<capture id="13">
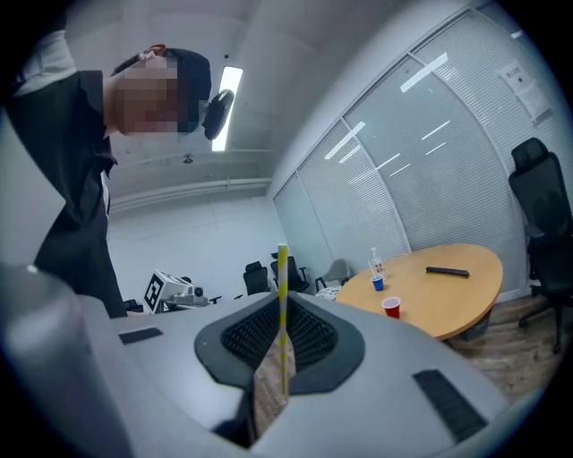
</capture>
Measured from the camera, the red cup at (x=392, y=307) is 0.39 m away.
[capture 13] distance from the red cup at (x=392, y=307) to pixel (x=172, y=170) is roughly 3.48 m
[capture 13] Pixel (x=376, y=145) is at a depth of 1.11 m.
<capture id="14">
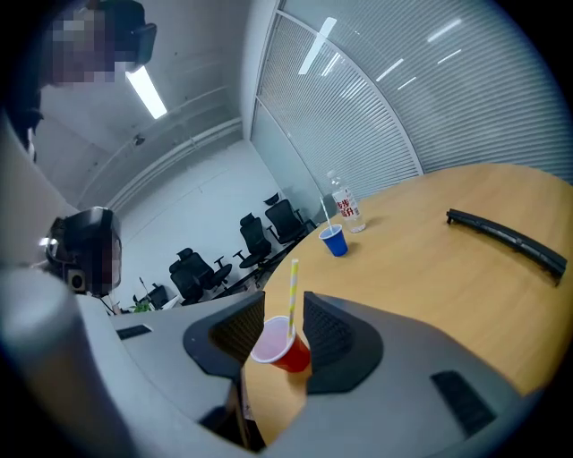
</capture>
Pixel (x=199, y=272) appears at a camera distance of 2.16 m.
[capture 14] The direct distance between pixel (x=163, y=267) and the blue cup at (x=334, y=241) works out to 3.35 m.
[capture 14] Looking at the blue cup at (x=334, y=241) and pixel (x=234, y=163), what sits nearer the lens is the blue cup at (x=334, y=241).
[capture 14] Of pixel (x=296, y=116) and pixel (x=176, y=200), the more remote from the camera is pixel (x=176, y=200).
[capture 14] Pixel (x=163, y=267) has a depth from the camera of 2.19 m.
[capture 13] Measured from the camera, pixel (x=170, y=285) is 0.18 m away.
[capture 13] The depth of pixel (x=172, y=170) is 2.11 m.
